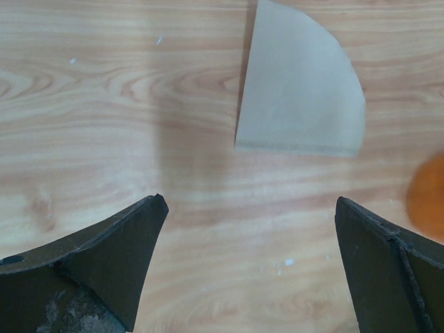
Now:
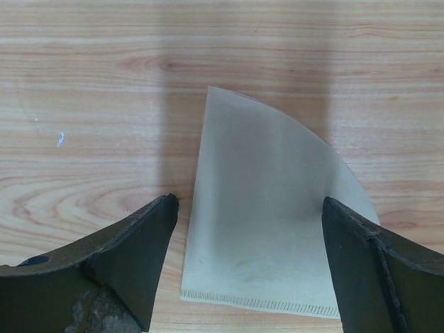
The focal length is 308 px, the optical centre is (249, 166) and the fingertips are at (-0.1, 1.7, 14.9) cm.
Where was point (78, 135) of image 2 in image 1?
[171, 38]
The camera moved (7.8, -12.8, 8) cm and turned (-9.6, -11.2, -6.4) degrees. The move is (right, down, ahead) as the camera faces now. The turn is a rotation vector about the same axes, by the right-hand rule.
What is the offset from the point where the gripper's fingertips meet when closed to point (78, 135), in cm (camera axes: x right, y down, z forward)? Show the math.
Same point in image 1: (171, 38)
Lens distortion: small
Without the rotation = (171, 38) rotated by (9.6, 11.2, 6.4) degrees = (247, -28)
Parallax in x = 247 - 78 = 169 px
Pixels from centre = 247 - 249 = -2 px
Depth = (focal length * move right - pixels from centre * move ahead) / parallax = (308 * 7.8 - (-2) * 8) / 169 = (2402.4 - (-16)) / 169 = 2418.4 / 169 = 14.3 cm
Right of the camera = (x - centre x) * depth / focal length = (78 - 249) * 14.3 / 308 = -7.9 cm
Down from the camera = (y - centre y) * depth / focal length = (135 - 166) * 14.3 / 308 = -1.4 cm
From the fingertips = (right, down, depth) - fingertips = (-7.9, -1.4, 14.3) - (-0.1, 1.7, 14.9) = (-7.8, -3.1, -0.6) cm
Would the fingertips close on that exact spot? no
